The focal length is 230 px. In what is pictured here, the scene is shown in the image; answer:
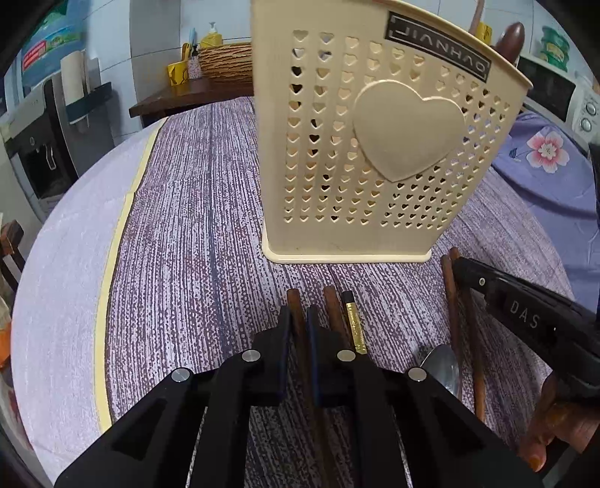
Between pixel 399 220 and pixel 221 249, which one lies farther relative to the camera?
pixel 221 249

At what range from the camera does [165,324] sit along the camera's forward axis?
4.69 inches

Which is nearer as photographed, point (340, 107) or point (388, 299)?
point (340, 107)

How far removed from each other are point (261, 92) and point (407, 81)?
0.186ft

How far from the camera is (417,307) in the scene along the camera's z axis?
0.456ft

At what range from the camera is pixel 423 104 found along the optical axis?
7.0 centimetres

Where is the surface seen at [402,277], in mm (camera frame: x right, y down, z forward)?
(74, 18, 154)

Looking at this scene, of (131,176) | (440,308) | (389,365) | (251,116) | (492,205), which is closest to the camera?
(389,365)

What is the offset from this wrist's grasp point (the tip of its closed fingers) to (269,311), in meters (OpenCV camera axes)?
(-0.017, 0.000, 0.002)

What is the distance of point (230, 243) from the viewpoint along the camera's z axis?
0.16 m

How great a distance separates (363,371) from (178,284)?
124 millimetres

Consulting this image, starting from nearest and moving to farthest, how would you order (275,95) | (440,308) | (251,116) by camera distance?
(275,95) < (440,308) < (251,116)

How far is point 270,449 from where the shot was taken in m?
0.08

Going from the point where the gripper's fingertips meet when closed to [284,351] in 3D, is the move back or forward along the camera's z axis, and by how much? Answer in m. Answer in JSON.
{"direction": "back", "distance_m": 0.048}

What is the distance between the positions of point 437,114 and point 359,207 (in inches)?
2.58

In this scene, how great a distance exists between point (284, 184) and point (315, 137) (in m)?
0.03

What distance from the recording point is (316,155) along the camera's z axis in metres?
0.10

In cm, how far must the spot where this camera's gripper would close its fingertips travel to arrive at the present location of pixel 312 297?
1.5

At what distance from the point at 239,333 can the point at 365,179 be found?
107mm

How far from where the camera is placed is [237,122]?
30.7 cm

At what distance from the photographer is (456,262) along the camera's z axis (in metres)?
0.15

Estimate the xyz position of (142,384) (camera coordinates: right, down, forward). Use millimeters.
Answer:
(-91, 76, 93)

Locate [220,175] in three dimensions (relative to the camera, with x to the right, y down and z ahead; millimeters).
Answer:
(-79, -77, 212)

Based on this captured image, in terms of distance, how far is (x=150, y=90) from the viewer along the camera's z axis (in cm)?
56.2

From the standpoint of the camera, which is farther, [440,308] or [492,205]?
[492,205]

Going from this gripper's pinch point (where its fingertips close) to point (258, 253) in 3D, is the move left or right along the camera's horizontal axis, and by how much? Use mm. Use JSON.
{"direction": "left", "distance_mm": 28}

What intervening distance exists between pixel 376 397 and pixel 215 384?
0.05m
